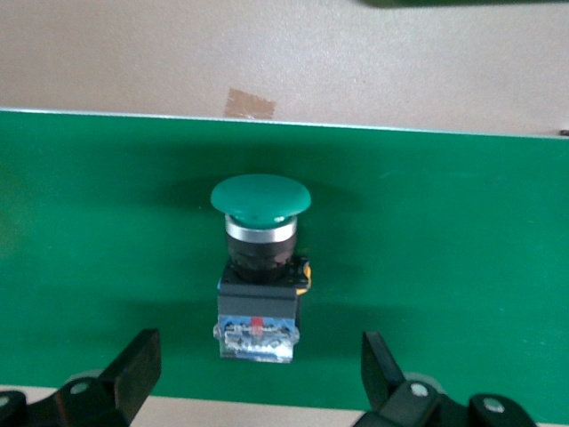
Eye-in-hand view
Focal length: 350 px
Best lateral move for the gripper to clear the dark-green belt at pixel column 445, row 222: left.
With respect to the green-capped button at pixel column 259, row 266, the dark-green belt at pixel column 445, row 222 is positioned to the right in the frame.
